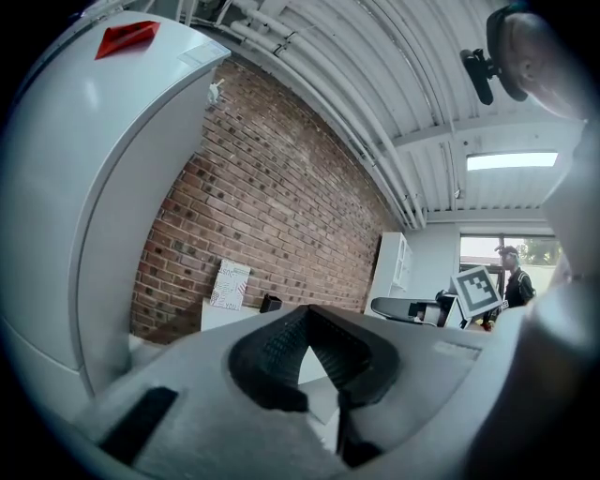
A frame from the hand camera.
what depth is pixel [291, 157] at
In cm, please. 101.5 centimetres
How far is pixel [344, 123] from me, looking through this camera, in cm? 113.8 centimetres
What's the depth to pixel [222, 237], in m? 0.755 metres
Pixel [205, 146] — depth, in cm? 65.8 centimetres
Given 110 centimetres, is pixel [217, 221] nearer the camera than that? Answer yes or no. yes
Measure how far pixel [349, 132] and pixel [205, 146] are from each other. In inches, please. 51.3 inches
